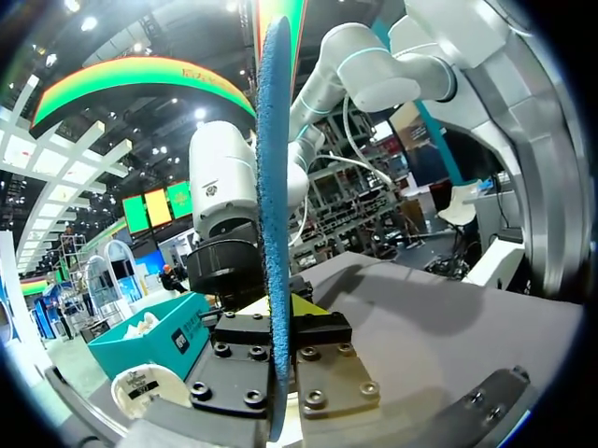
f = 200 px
The range offset of the surface at <365, 118> beyond the surface at <451, 263> is 3.8 ft.
Seen from the camera, the surface at <431, 219> lies further off than the surface at <407, 366> by about 9.1 ft.
Of the two, the surface at <337, 146> and the surface at <151, 261>, the one nearest the camera is the surface at <337, 146>.
Seen from the camera, the surface at <408, 243> lies at a depth of 8.3 ft.
